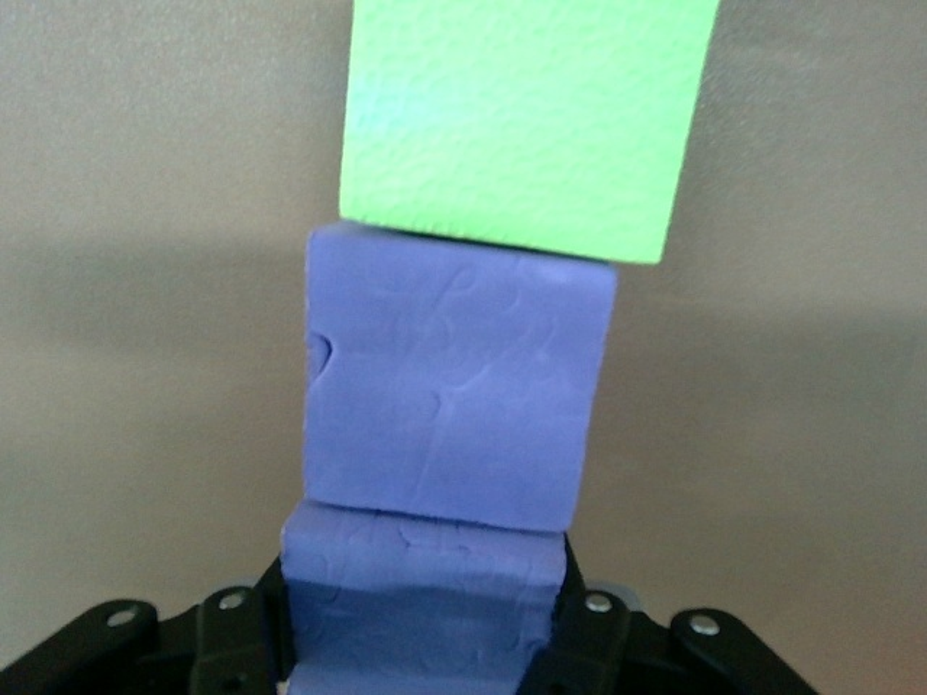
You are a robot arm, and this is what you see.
What width must the gripper clear to close on the purple block seen at (455, 351)? [centimetres] A rough figure will do.
=> 5
What depth would a depth sensor at the camera report for the green block seen at (513, 122)? [centimetres] A rough figure will do.
=> 10
How far into the scene is the purple block seen at (455, 351), counting from the camera? [centimetres] A rough figure will do.
=> 11
What is the Euclidean distance between the green block seen at (513, 122) and the purple block seen at (455, 351)? [centimetres] A rough figure will do.
=> 4
